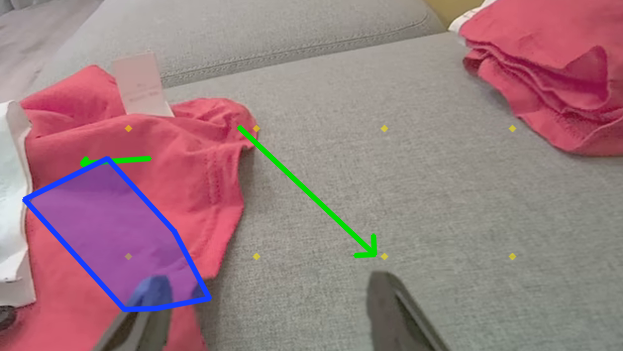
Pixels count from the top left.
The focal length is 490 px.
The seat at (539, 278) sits 18.4 centimetres from the camera.
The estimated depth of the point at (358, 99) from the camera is 32.4 centimetres.
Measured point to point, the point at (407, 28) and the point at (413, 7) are 4.5 centimetres apart.
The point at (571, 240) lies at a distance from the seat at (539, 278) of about 2.6 centimetres.
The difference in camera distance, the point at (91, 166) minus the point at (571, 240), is 4.2 centimetres.
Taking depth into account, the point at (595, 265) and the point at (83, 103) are 28.9 centimetres apart.
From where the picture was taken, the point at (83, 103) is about 30.7 centimetres away.
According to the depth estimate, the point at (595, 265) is 18.7 centimetres from the camera.
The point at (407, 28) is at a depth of 61.8 centimetres.
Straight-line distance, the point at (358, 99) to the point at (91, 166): 16.8 centimetres.
